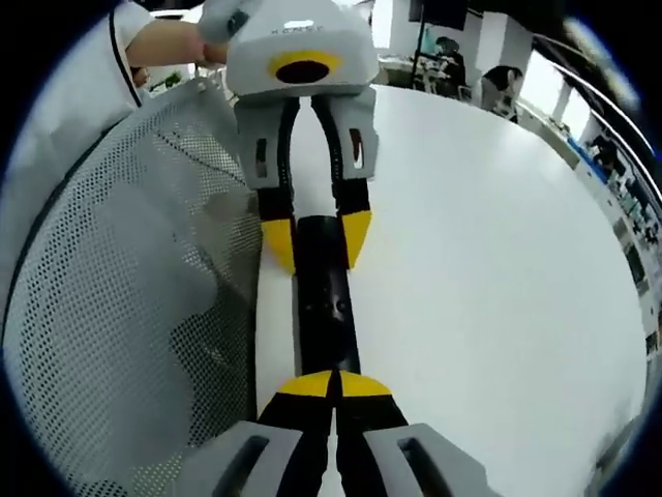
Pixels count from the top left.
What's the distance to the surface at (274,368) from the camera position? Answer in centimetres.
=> 13.8 cm, roughly.
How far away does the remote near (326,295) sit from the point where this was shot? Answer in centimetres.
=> 16.0 cm, roughly.
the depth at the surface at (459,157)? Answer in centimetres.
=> Its depth is about 28.4 cm.
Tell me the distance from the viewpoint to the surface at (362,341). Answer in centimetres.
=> 15.0 cm or so.
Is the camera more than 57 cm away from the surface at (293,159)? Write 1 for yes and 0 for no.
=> 0
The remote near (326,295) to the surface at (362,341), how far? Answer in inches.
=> 1.7 in
